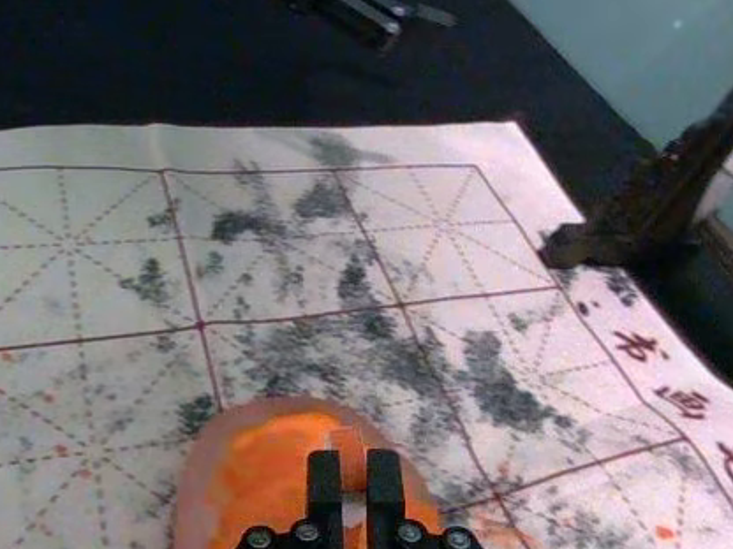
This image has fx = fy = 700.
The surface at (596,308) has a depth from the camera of 377 millimeters.
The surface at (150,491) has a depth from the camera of 242 millimeters.
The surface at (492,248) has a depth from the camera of 386 millimeters.
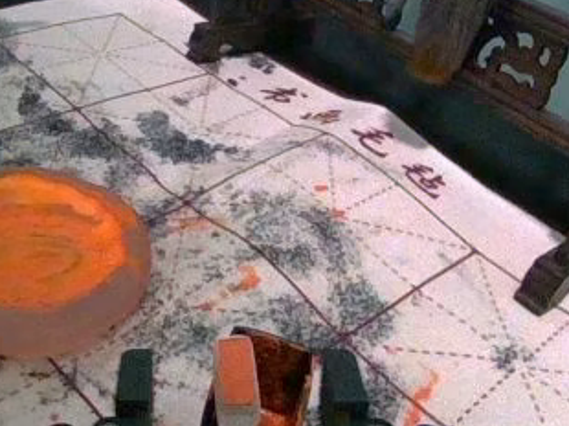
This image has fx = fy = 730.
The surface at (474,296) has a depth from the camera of 329 millimeters.
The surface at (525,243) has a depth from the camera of 368 millimeters.
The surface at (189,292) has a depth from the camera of 294 millimeters.
